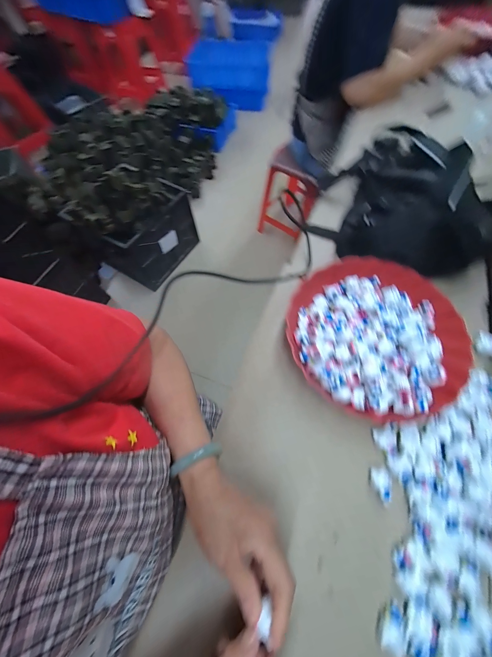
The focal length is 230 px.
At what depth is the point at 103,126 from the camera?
152.5 cm

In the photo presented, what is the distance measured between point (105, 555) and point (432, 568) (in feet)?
1.072

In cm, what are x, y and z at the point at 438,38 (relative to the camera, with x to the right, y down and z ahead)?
(53.2, -80.4, 64.6)

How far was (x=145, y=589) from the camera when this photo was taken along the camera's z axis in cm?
22.1

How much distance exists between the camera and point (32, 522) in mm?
148

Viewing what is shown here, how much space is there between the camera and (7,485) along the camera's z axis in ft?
0.459

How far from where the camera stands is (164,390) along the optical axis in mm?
298

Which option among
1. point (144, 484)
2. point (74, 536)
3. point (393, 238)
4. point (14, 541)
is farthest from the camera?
point (393, 238)

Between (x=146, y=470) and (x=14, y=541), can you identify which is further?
(x=146, y=470)

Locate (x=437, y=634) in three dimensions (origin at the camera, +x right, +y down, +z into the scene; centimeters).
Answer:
(18.7, 29.9, 22.9)

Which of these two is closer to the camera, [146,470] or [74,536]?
[74,536]

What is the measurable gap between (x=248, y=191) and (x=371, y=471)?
184.4cm

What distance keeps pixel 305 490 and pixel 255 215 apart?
1718 millimetres

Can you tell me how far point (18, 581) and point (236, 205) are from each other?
1905mm

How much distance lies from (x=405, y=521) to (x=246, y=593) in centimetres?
19.5

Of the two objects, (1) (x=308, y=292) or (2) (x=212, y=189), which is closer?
(1) (x=308, y=292)

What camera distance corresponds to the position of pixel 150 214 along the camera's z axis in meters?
1.096

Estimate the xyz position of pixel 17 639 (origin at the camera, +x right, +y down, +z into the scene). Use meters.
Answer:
(-0.132, 0.180, 0.135)

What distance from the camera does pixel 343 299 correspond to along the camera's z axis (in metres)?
0.361

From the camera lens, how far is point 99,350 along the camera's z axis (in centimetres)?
20.8

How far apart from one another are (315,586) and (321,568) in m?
0.017

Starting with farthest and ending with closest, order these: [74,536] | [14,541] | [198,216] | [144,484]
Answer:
[198,216] → [144,484] → [74,536] → [14,541]

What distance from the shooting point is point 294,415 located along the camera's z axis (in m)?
0.333
